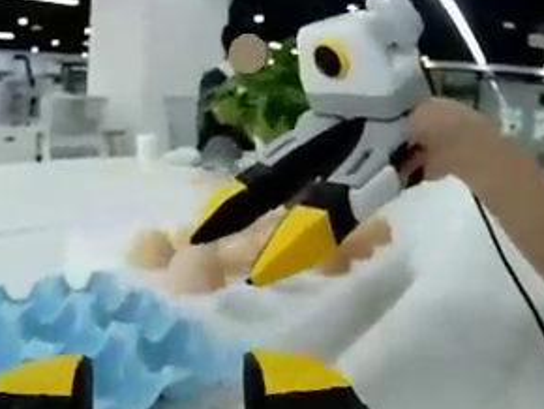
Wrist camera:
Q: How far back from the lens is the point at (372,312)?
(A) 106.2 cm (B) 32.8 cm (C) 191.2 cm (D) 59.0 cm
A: (B)
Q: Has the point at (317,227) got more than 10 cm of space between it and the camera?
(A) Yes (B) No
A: (A)
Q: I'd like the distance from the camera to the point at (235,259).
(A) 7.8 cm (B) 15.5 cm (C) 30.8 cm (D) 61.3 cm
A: (C)
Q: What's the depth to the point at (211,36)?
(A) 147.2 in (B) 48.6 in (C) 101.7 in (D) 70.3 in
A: (A)
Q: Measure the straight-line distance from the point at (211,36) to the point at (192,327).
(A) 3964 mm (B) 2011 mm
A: (A)
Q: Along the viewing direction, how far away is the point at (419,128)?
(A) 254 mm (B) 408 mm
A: (A)
